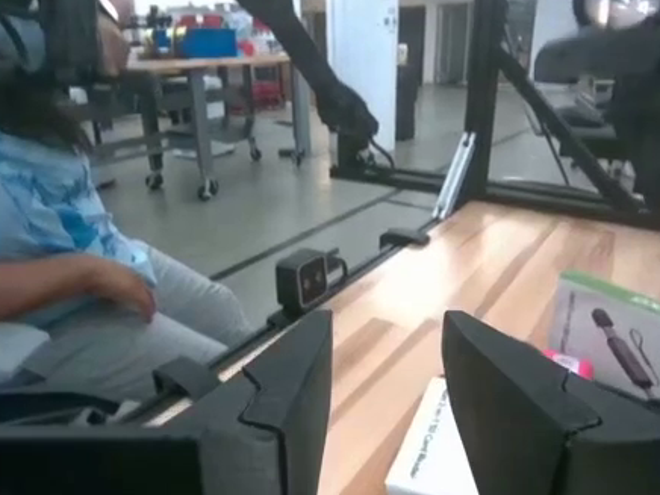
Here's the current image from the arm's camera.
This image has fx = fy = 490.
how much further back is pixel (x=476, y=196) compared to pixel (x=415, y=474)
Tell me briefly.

Something like 52.6 centimetres.

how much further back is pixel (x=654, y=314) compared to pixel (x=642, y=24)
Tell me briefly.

Something like 7.3 centimetres.

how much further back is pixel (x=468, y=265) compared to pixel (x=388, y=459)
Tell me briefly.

Something like 26.0 centimetres.

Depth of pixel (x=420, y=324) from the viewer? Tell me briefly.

The camera is 45.4 centimetres from pixel (x=420, y=324).

